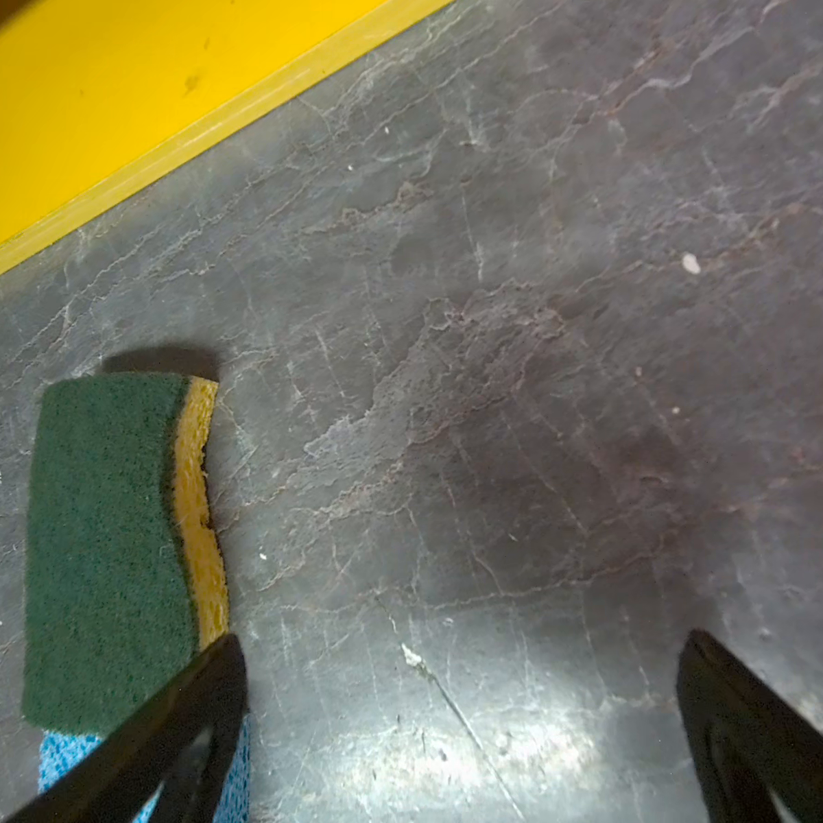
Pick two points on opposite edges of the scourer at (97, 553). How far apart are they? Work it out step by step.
Physical size ~ 6.7 cm
Edges: (27, 551), (220, 557)
Apparent size = sqrt((220 - 27)**2 + (557 - 551)**2) = 193 px
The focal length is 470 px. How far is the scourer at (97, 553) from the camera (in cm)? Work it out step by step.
Distance = focal length * physical size / apparent size = 470 * 6.7 / 193 = 16.3 cm
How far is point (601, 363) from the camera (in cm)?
13.8
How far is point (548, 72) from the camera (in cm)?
15.3
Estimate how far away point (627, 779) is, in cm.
12.4
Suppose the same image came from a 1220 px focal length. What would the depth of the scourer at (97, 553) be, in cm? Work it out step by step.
Distance = focal length * physical size / apparent size = 1220 * 6.7 / 193 = 42.4 cm
